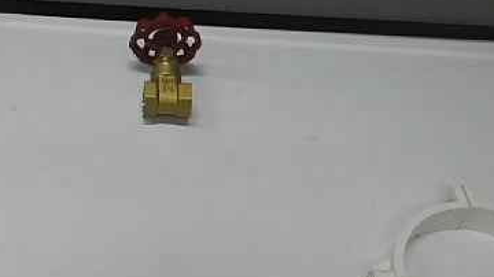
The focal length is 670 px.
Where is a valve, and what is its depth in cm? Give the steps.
Position in the image: (163, 41)
Edges: (160, 114), (167, 14)
Span in the image = √((167 - 160)² + (114 - 14)²) = 100 px
True span ≈ 7.4 cm
Depth = focal length × true span / span in the image = 670 × 7.4 / 100 = 49.6 cm
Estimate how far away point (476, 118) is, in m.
0.508
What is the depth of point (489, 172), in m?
0.473
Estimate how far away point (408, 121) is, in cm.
50.2
